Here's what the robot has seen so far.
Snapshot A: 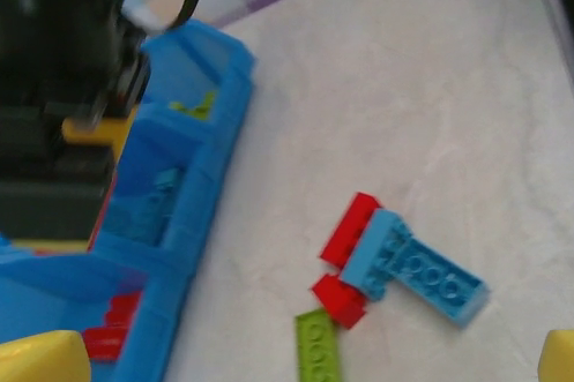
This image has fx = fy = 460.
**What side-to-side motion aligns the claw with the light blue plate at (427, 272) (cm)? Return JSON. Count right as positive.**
{"right_cm": 8.1}

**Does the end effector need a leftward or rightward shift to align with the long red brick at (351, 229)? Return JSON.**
{"estimate": "right"}

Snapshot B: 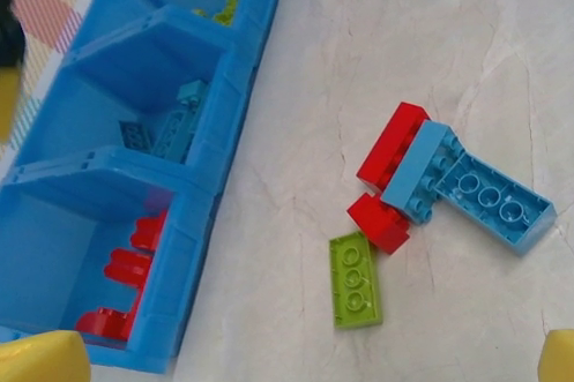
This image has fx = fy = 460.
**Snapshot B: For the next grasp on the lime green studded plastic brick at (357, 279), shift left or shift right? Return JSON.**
{"estimate": "right"}

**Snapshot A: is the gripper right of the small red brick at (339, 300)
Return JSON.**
{"estimate": false}

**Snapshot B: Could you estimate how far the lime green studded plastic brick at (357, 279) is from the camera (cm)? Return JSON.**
{"estimate_cm": 30.9}

